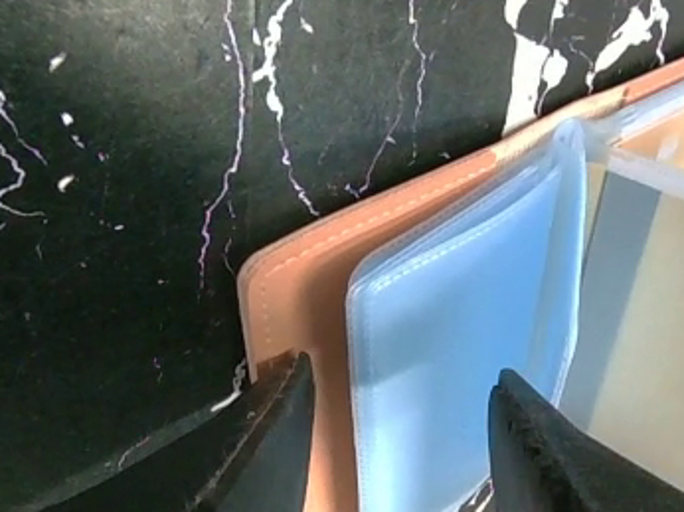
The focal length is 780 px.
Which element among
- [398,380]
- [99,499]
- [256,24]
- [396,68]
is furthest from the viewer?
[398,380]

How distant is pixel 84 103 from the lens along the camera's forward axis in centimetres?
10.3

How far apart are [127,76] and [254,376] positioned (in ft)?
0.201

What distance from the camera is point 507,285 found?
16.9cm

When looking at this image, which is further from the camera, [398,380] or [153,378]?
[398,380]

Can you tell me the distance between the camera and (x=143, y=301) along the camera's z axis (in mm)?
126

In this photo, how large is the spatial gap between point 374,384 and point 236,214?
4.7 centimetres

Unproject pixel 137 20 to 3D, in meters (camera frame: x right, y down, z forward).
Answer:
(-0.026, -0.030, 0.101)

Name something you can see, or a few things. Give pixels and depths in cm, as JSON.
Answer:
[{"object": "blue sleeve", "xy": [453, 362], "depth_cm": 16.8}]

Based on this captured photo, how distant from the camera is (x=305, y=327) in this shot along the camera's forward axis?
143mm

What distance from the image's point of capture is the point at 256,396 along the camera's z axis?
0.122m

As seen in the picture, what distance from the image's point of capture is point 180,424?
14.7 cm

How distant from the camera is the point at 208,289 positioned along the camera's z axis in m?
0.133

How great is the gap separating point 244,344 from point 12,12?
0.237ft

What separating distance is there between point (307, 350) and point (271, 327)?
1.2 centimetres

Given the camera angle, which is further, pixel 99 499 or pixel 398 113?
pixel 398 113

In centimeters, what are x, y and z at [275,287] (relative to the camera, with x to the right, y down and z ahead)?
(-1.1, 0.5, 13.5)

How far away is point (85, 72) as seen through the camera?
0.331 ft
